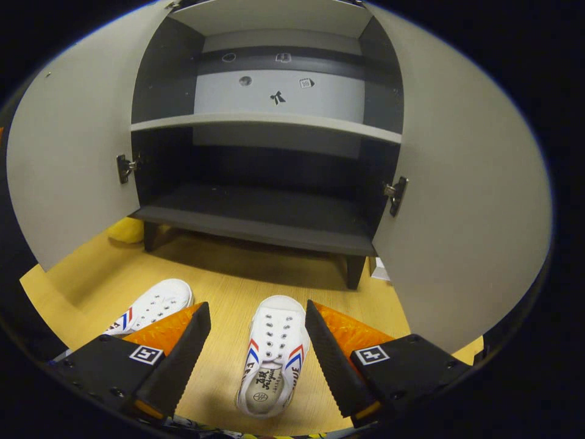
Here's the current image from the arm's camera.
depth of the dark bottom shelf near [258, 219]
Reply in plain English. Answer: The depth is 350 mm.
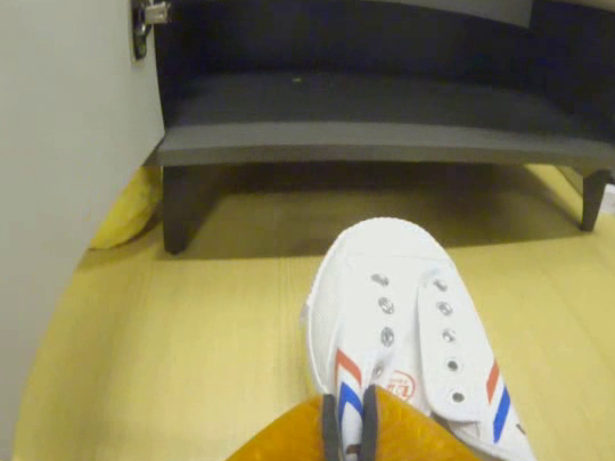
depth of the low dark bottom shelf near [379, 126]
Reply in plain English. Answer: The depth is 270 mm.
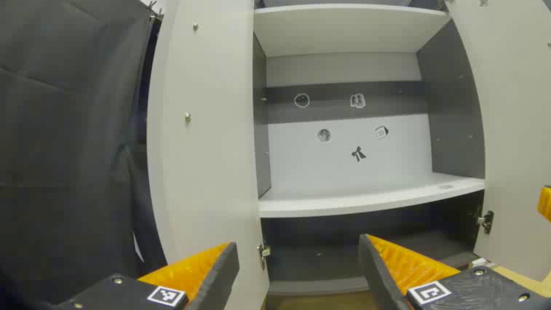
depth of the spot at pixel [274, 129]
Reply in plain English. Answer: The depth is 672 mm.
